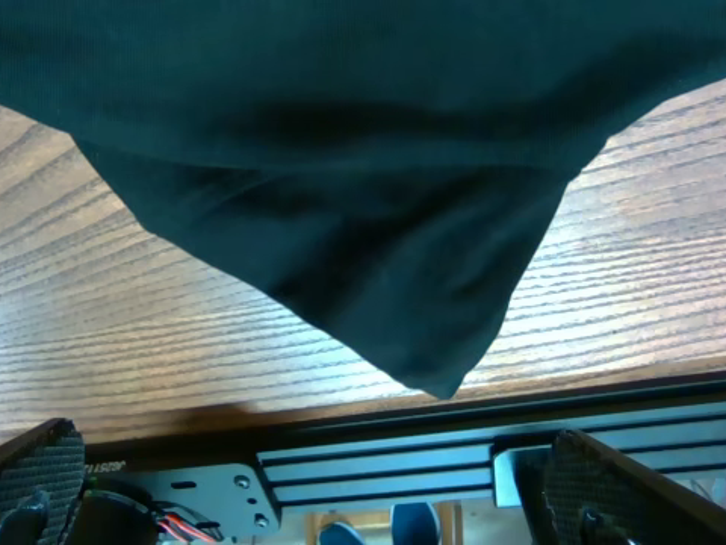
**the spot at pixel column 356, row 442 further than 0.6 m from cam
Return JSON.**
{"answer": false}

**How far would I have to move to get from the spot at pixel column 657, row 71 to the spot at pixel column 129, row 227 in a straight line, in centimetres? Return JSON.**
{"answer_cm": 22.1}

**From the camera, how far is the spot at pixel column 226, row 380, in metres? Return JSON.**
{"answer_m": 0.267}

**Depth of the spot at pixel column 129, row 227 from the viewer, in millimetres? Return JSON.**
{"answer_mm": 217}

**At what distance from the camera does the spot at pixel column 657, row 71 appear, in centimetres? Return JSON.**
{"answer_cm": 18.5}

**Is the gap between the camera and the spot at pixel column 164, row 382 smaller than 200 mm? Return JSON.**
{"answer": false}

